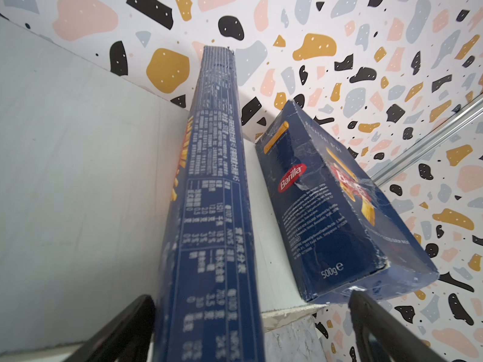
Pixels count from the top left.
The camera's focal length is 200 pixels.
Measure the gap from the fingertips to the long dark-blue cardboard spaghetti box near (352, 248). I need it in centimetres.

8.7 cm

